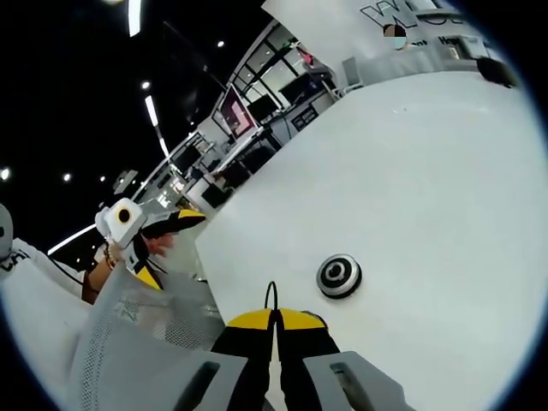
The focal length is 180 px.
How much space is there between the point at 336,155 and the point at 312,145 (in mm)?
159

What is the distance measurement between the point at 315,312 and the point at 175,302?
232mm

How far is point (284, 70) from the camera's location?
268.9cm

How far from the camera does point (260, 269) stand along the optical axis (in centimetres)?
25.7

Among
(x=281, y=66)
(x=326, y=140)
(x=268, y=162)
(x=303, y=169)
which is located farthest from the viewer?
(x=281, y=66)

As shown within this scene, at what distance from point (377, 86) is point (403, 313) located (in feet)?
3.360

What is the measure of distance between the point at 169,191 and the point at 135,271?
16.579 feet

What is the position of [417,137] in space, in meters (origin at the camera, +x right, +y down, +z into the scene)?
(0.249, -0.146, 0.222)

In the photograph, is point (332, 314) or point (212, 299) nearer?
point (332, 314)

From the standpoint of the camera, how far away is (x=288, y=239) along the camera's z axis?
10.44 inches

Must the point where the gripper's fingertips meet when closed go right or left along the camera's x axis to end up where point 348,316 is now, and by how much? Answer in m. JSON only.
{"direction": "right", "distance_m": 0.061}

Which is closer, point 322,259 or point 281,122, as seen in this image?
point 322,259

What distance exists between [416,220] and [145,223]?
1.302 ft

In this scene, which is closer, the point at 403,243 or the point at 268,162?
the point at 403,243

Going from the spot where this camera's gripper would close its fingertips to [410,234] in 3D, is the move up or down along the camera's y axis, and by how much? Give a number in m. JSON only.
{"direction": "up", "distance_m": 0.048}

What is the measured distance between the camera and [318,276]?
0.546 ft

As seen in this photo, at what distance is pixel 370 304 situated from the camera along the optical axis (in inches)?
5.12

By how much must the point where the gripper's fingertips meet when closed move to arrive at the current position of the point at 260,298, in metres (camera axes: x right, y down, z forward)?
(-0.023, 0.038, 0.091)

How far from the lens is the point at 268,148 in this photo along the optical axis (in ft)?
7.543

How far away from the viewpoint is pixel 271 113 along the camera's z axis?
7.800 ft

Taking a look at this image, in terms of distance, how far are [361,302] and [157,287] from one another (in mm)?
227

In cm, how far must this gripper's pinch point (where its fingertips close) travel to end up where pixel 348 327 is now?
6.6

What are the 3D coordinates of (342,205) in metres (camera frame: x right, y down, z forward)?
(0.093, -0.021, 0.243)

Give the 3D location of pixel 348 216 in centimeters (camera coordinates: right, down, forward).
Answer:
(9.4, -0.5, 22.0)

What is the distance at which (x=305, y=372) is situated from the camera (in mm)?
46

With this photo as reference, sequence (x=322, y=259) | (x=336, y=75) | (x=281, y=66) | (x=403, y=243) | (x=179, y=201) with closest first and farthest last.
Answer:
(x=403, y=243)
(x=322, y=259)
(x=336, y=75)
(x=281, y=66)
(x=179, y=201)

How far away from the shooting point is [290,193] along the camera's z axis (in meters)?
0.367
